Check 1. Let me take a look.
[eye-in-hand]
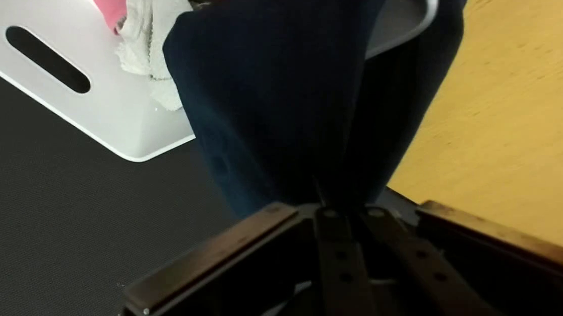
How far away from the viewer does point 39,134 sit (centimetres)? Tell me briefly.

About 46.0 cm.

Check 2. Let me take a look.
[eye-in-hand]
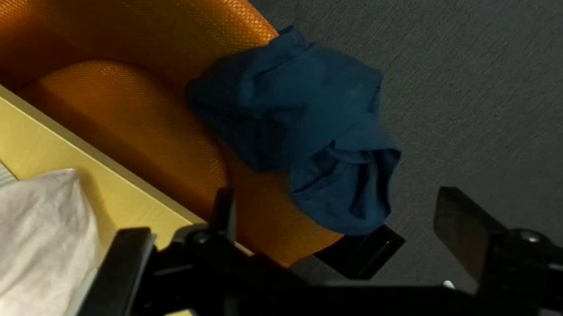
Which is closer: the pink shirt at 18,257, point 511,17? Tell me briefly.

The pink shirt at 18,257 is in front.

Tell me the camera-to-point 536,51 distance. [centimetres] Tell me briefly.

It's 123.7 cm away.

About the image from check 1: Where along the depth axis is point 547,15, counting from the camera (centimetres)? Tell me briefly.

Its depth is about 40.7 cm.

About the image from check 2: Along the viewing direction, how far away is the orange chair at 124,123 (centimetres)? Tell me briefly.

The camera is 74.5 cm from the orange chair at 124,123.

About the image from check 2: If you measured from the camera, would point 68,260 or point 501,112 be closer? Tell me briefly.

Going with point 68,260.

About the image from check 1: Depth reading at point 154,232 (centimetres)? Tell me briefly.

Roughly 52.7 cm from the viewpoint.

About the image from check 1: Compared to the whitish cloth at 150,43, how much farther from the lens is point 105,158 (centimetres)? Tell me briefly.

The gap is 10.9 cm.

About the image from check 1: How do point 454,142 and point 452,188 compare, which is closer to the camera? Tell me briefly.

Point 454,142, by the look of it.

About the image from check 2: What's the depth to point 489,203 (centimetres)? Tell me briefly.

Close to 137.9 cm.

